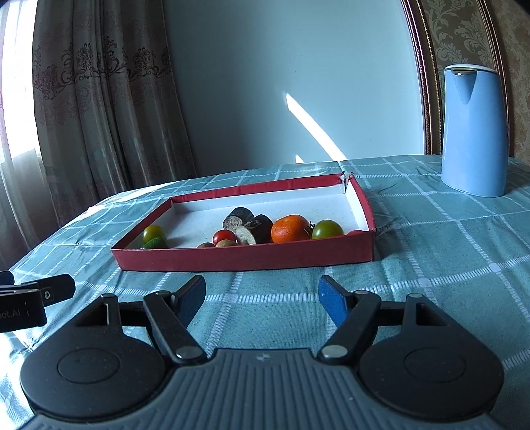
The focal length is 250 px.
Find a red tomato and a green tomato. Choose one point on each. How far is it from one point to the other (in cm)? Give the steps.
Red tomato: pixel (221, 235), depth ~ 28.6 cm
Green tomato: pixel (326, 229), depth ~ 24.5 cm
Offset in the image plane ~ 11.3 cm
Depth offset = 28.6 - 24.5 = 4.1 cm
Straight-line distance = sqrt(offset in the image plane**2 + depth offset**2) = sqrt(11.3**2 + 4.1**2) = 12.0 cm
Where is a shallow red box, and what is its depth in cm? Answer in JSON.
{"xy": [190, 218], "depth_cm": 40.9}
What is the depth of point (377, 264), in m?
0.221
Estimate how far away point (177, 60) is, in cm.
112.7
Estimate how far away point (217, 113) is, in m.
1.201
